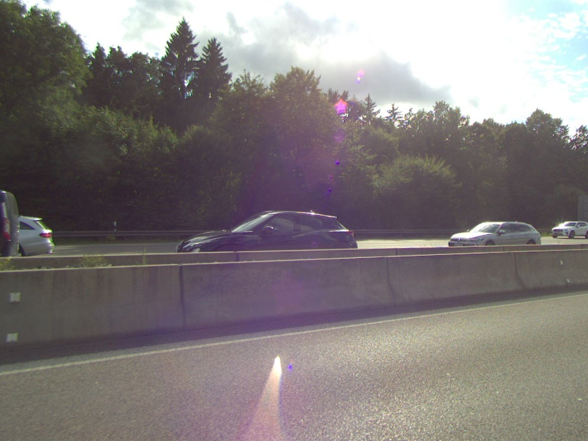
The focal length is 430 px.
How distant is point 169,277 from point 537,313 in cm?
554

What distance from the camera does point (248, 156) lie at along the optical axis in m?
34.3

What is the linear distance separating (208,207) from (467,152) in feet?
145

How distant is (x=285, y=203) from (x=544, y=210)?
1695 inches

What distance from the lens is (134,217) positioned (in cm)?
3230

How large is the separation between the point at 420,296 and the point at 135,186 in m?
28.2

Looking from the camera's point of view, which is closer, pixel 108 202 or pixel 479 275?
pixel 479 275

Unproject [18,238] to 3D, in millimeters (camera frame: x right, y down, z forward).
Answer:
(-6451, 400, 10462)

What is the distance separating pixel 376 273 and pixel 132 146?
32605 mm

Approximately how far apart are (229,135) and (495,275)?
2840 centimetres

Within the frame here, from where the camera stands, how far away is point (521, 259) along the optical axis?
904 centimetres

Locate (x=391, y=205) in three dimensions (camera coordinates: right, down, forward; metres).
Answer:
(9.97, -1.44, 42.98)

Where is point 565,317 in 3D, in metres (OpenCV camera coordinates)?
(4.12, 1.41, 6.22)

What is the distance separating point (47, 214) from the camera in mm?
14385

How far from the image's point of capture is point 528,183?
66.9 meters

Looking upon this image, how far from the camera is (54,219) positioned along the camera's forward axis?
14.3 meters

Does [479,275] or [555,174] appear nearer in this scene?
[479,275]

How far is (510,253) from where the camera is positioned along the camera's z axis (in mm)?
8960

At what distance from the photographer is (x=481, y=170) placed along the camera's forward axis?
61323mm

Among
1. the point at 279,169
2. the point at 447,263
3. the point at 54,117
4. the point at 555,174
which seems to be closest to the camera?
the point at 447,263

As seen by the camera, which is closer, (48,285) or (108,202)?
(48,285)

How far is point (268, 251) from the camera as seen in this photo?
766 centimetres

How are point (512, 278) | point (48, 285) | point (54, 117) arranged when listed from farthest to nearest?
1. point (54, 117)
2. point (512, 278)
3. point (48, 285)
